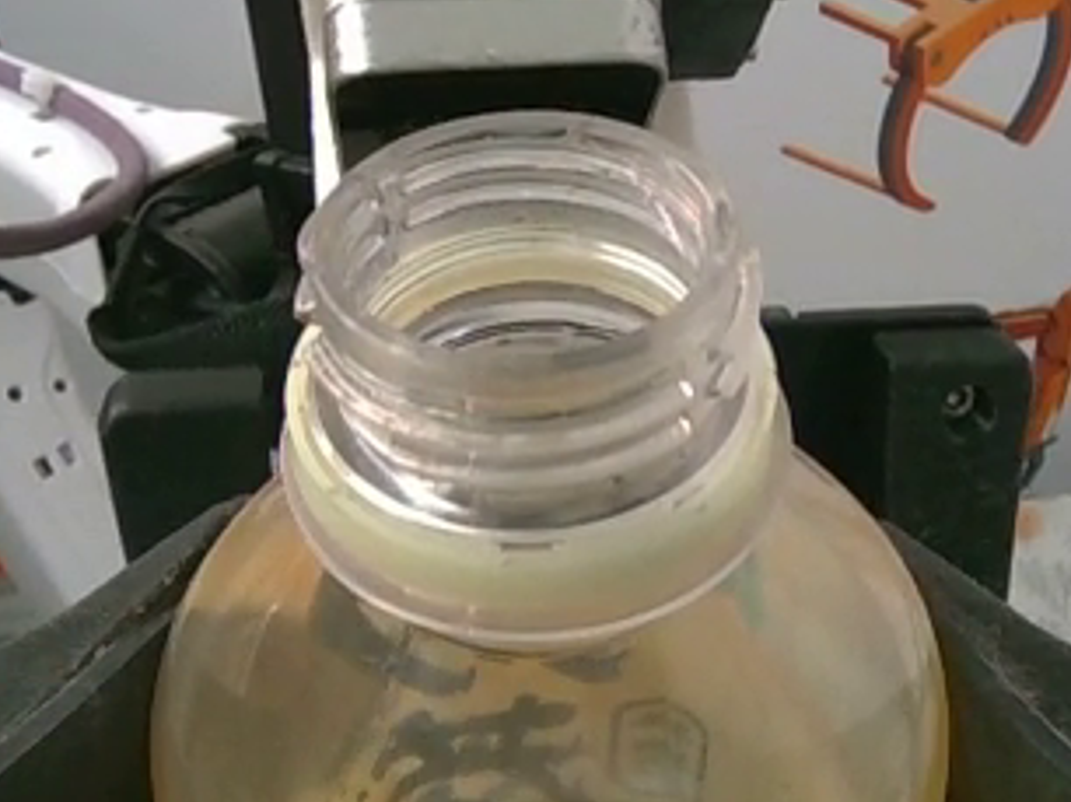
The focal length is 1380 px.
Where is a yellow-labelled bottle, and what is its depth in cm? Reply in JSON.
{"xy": [554, 716], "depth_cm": 9.5}
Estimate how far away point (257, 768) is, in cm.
9.9
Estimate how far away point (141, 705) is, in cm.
10.5
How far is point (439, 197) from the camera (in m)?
0.102
